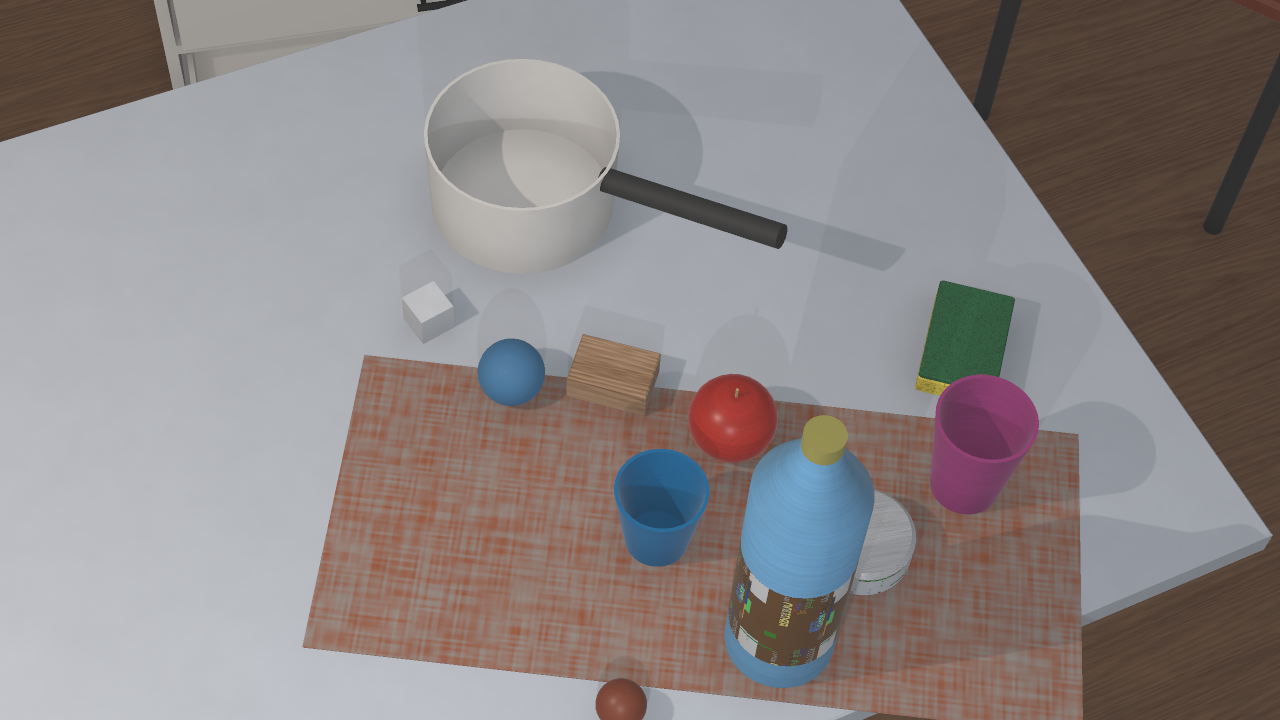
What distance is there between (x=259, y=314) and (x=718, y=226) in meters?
0.407

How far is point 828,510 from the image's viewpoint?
1.430 meters

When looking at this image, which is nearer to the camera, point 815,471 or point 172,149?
point 815,471

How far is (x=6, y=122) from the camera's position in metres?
3.044

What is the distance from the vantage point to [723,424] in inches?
66.80

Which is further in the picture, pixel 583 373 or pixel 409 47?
pixel 409 47

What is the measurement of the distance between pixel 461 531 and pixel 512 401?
0.389ft

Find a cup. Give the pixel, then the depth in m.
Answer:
(660, 504), 1.709 m

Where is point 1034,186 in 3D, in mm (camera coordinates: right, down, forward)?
(579, -255, 3063)

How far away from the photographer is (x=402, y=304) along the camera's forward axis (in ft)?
5.892

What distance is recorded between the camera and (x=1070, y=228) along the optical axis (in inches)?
119.03

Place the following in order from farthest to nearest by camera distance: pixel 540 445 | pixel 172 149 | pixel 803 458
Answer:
pixel 172 149 → pixel 540 445 → pixel 803 458

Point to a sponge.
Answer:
[964,336]

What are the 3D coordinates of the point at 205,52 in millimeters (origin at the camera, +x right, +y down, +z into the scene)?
(-647, -458, 3108)

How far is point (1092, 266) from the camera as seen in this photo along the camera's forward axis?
2.987 m

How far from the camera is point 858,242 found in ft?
6.174

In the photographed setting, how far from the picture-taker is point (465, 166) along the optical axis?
6.249ft

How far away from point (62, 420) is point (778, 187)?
666 millimetres

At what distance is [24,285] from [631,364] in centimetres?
53.5
